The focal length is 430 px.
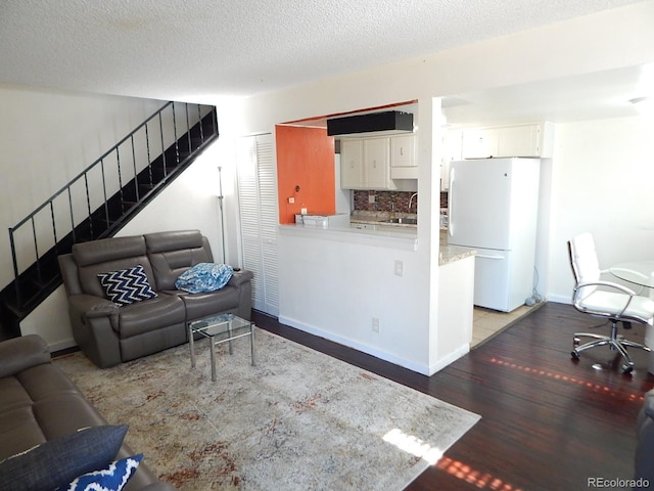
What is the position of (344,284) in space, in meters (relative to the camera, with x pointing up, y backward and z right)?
(-0.37, -3.99, 0.17)

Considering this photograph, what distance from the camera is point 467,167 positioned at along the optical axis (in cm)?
488

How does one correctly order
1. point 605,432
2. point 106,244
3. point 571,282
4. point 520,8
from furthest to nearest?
point 571,282
point 106,244
point 605,432
point 520,8

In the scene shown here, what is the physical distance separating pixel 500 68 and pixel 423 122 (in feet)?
2.05

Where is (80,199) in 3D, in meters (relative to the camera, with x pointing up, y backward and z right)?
(0.53, -4.97, -2.88)

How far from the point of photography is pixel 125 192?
5309 millimetres

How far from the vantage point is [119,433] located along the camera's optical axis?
4.66 feet

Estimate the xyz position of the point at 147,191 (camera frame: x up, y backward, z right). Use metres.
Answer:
(0.64, -5.06, -2.13)

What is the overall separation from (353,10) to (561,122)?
12.4ft

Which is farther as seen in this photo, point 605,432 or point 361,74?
point 361,74

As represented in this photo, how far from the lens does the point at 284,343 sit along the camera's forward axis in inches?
161

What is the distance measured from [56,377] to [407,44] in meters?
2.97

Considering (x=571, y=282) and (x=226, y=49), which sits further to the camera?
(x=571, y=282)

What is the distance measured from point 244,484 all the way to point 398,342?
1.77 m

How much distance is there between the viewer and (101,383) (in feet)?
11.1

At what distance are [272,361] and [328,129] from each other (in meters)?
2.19

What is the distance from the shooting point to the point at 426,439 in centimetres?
257

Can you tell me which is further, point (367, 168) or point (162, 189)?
point (367, 168)

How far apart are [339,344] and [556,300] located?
301cm

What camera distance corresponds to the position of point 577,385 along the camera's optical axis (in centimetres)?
321

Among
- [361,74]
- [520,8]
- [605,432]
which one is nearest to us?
[520,8]

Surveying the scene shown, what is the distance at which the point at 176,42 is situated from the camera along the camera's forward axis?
2.62 metres

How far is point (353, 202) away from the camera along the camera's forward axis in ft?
21.9
